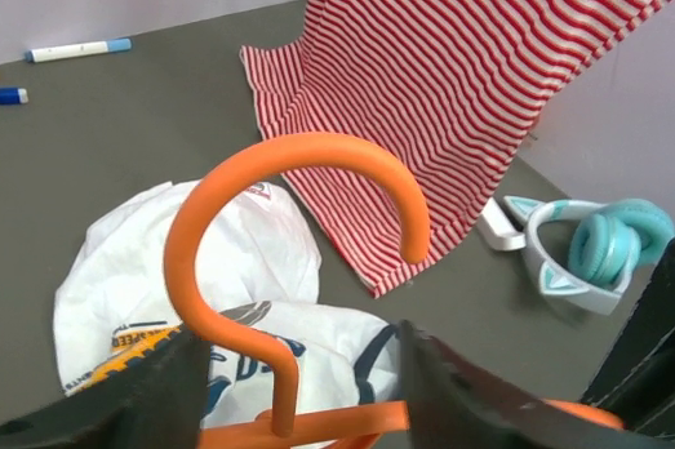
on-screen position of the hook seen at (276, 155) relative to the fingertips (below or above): above
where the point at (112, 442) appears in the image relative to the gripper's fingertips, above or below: below
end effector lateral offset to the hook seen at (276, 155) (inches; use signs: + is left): 0.2
